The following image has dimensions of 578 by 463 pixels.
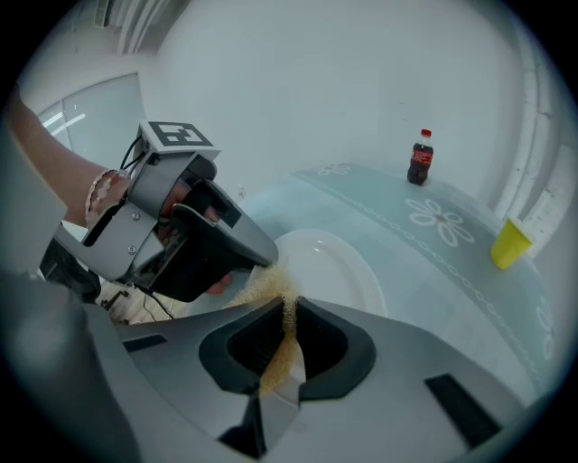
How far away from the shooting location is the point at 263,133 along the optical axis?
0.814 metres

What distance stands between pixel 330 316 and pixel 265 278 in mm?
78

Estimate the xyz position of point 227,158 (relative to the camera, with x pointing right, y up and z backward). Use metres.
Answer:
(-0.590, 0.680, -1.134)

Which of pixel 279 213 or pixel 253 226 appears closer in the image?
pixel 253 226

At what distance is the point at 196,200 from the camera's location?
0.100 meters

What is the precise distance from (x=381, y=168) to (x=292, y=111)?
1.965 feet

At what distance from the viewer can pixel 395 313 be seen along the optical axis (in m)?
0.100

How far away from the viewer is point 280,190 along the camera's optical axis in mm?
341

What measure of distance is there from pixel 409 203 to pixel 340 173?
0.233m

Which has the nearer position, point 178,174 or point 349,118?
point 178,174

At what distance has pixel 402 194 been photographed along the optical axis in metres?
0.270

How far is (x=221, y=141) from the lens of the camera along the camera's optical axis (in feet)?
3.381

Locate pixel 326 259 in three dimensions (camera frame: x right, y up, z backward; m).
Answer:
(0.042, -0.032, -0.152)

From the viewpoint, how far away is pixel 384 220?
20.7cm

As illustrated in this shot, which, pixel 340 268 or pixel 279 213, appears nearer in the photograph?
pixel 340 268

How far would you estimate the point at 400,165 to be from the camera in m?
0.533

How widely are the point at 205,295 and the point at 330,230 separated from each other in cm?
18.8
